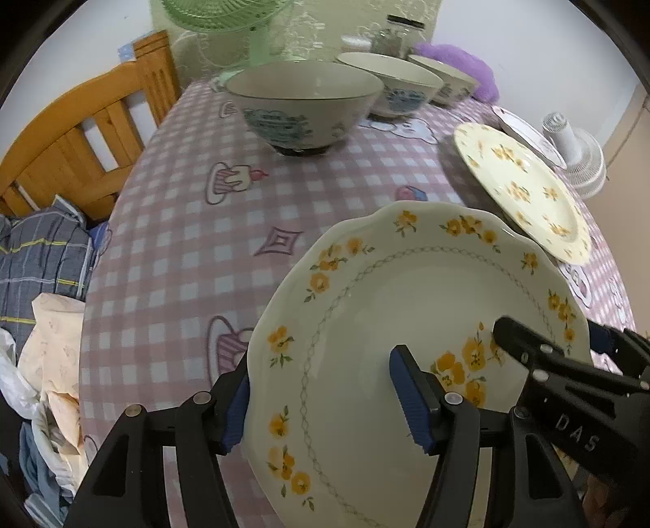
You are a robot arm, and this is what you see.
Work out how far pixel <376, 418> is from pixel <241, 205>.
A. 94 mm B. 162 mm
B
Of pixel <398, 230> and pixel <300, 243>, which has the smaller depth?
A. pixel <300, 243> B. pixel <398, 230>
B
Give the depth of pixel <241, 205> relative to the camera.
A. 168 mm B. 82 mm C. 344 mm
A
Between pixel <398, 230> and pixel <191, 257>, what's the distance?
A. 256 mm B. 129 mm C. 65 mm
B
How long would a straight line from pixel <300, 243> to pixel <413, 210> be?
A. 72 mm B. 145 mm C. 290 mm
A
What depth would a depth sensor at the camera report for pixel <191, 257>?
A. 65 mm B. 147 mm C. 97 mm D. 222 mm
B
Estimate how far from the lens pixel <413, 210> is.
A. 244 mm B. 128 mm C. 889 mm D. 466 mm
B
